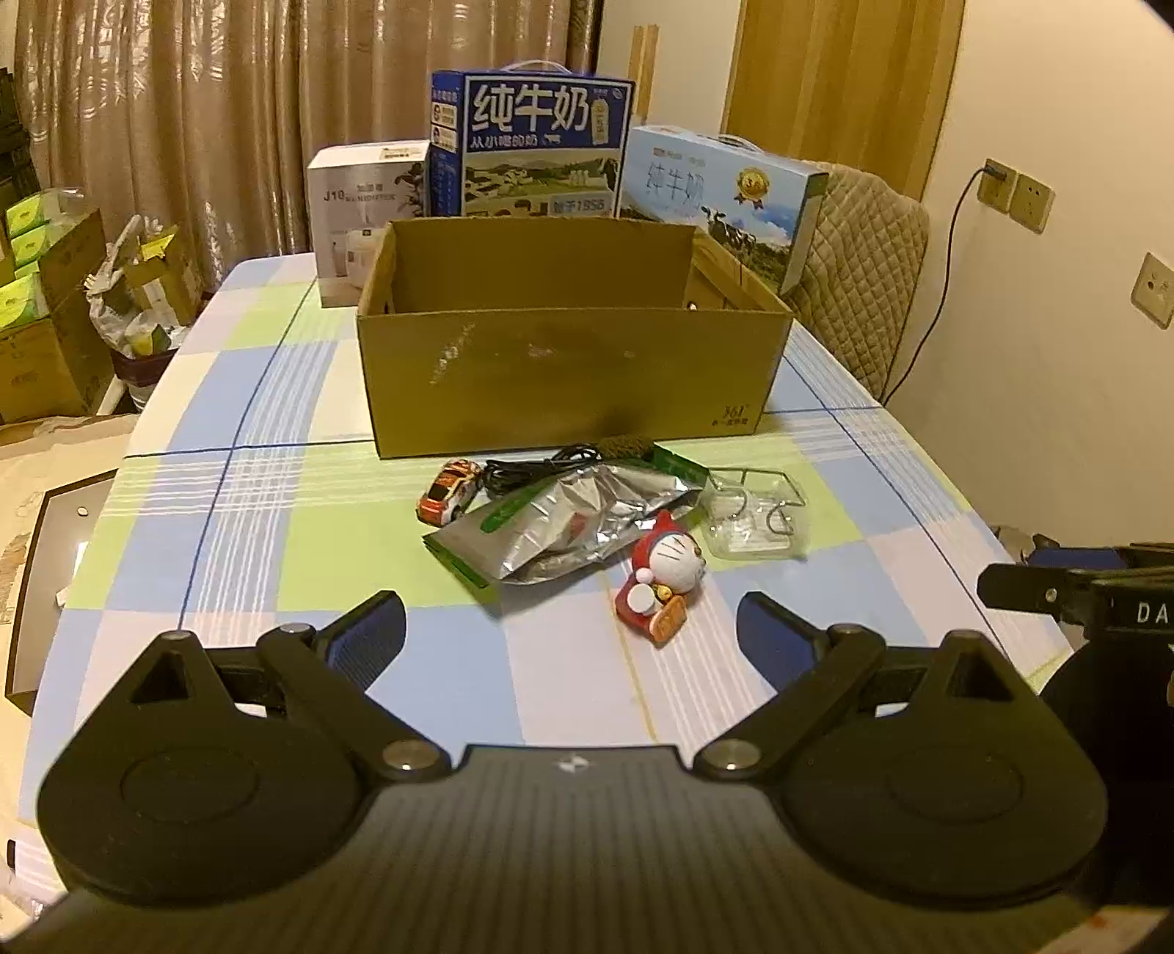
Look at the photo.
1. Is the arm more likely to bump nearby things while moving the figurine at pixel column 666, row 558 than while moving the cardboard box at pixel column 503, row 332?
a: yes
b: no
b
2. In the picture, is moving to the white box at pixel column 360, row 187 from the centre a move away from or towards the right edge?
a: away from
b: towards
a
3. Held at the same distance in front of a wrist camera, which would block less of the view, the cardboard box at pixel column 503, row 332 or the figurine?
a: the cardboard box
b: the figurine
b
